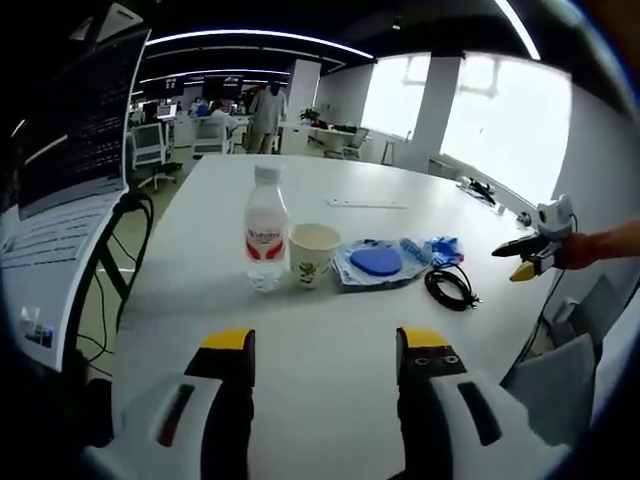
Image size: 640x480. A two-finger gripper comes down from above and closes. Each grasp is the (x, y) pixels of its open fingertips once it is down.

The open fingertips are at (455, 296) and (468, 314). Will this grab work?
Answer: Yes

